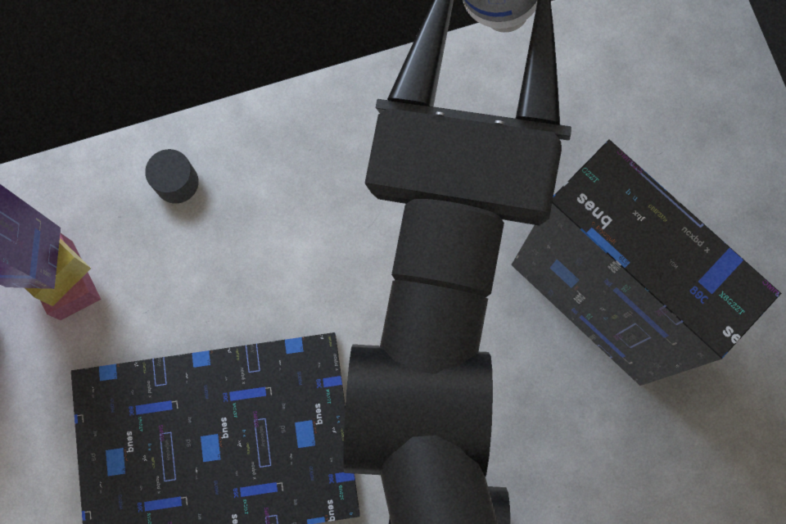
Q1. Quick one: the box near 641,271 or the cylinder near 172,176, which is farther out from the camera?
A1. cylinder

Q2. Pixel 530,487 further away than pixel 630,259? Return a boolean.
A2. true

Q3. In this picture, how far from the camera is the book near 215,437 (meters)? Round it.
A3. 0.80

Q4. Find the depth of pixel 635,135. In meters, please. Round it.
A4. 0.87

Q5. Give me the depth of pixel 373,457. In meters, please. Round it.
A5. 0.52

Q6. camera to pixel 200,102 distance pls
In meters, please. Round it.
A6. 1.50

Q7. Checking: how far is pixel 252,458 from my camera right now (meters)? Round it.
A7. 0.80

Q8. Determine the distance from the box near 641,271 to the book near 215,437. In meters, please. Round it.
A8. 0.38

